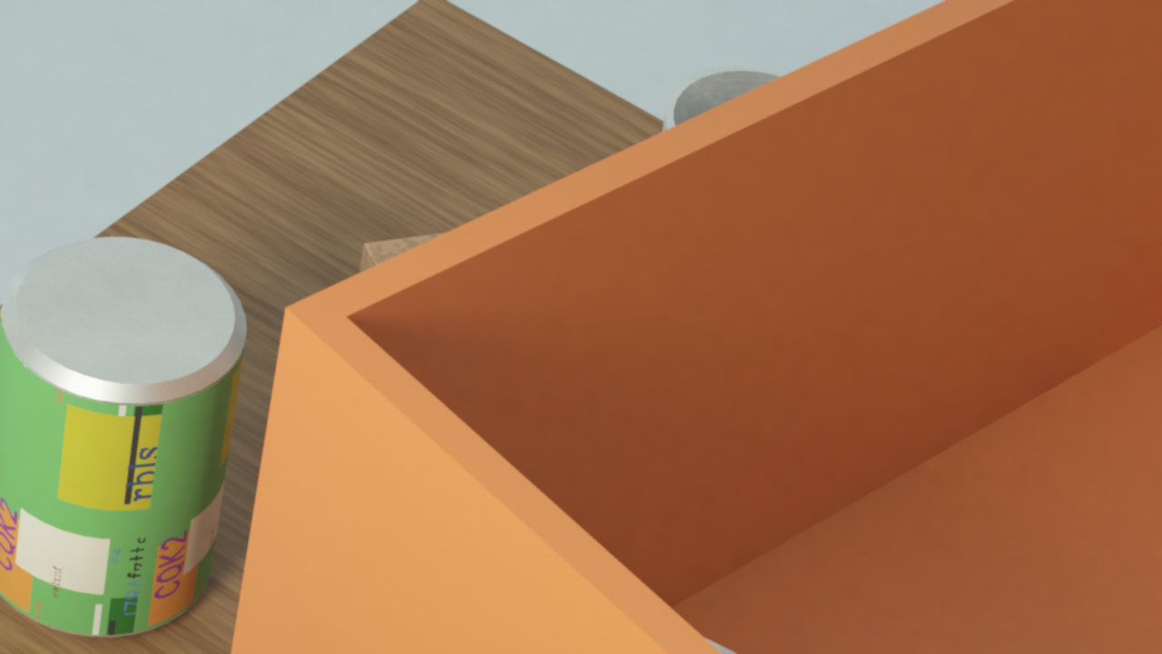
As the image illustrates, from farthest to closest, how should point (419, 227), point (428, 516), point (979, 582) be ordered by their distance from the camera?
1. point (419, 227)
2. point (979, 582)
3. point (428, 516)

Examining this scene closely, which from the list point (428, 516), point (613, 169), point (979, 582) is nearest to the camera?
point (428, 516)

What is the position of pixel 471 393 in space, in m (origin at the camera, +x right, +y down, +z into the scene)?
(-0.031, 0.019, 1.020)

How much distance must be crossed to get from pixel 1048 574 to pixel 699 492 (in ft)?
0.488

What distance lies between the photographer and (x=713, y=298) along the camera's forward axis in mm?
1087

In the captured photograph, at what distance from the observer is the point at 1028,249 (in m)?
1.225

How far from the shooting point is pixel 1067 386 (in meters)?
1.314

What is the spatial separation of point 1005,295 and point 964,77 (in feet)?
0.454

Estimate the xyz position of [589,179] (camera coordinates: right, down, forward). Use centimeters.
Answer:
(0.2, -4.1, 100.9)

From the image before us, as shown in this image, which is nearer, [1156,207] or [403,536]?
[403,536]

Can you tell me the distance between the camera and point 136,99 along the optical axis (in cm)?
268.6

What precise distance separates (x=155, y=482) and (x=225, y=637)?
0.254 feet

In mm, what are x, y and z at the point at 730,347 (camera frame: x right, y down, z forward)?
(46, 6, 1114)

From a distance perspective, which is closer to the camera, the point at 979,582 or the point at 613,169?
the point at 613,169

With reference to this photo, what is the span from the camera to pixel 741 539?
3.947ft

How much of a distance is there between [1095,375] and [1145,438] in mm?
34

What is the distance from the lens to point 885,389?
3.976ft

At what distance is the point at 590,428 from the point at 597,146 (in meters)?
0.307

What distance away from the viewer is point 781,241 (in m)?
1.096

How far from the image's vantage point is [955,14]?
109.7 centimetres

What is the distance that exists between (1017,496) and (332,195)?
0.891ft

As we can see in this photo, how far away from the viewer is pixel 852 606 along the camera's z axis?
47.72 inches
